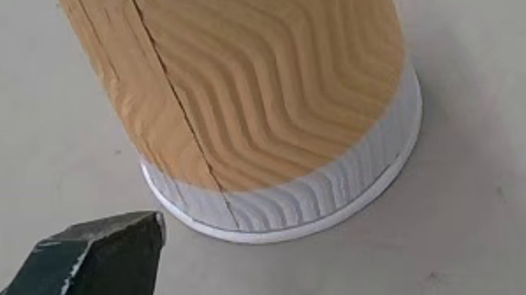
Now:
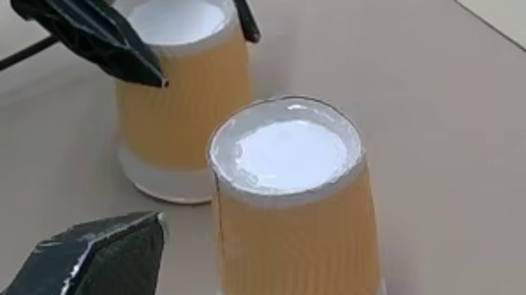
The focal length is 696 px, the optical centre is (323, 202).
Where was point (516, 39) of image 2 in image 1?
out of view
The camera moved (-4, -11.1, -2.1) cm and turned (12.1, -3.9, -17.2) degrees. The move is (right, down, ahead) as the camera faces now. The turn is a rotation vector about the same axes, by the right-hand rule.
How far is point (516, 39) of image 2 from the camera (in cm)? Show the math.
Same point in image 1: out of view, so can't triangulate
Depth by eye ≈ 44.7 cm
